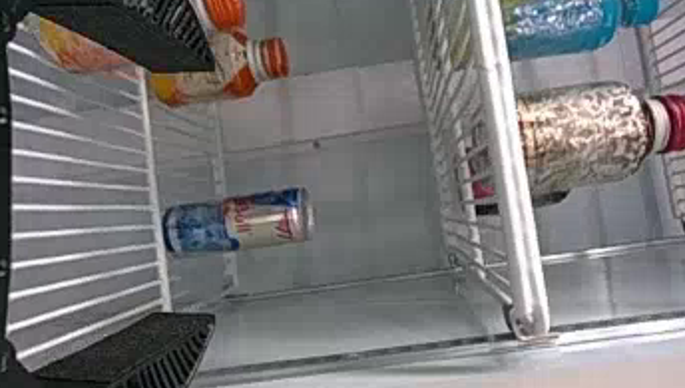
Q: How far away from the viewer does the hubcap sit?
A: not found
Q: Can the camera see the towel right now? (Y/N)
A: N
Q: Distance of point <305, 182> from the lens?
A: 0.562 m
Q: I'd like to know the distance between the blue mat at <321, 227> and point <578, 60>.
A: no blue mat visible
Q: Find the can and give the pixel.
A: <239, 221>
